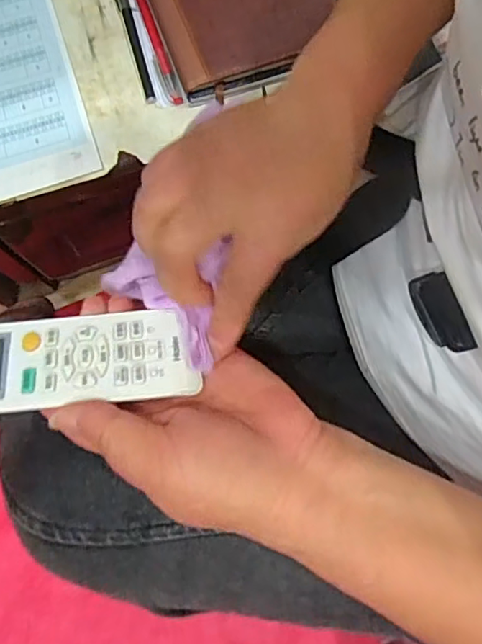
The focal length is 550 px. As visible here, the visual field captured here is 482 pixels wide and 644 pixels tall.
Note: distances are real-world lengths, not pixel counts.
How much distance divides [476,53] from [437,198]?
0.293ft

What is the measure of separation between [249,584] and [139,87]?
1.190ft

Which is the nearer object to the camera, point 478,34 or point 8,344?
point 478,34

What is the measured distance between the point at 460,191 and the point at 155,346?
0.172 meters

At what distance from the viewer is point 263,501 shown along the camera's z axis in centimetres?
26.3

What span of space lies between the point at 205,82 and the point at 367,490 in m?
0.301

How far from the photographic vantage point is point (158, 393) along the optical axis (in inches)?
11.46

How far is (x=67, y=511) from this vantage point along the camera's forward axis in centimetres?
35.2

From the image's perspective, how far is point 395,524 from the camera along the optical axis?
27.6 cm

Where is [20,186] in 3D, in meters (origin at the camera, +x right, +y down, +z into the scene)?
(-0.183, -0.112, 0.420)

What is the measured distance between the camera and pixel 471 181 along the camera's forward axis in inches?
10.05

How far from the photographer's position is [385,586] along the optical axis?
27.4 centimetres

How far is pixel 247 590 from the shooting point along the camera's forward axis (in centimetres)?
37.5

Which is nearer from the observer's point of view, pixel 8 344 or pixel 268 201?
pixel 268 201

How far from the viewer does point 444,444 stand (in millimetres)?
362

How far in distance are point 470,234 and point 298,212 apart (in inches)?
3.23

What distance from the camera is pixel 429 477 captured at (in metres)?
0.301

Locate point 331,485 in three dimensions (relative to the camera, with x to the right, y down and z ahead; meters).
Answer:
(0.036, 0.064, 0.276)

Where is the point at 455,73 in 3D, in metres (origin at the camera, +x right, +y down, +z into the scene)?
(0.092, -0.109, 0.233)

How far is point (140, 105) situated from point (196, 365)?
0.260m
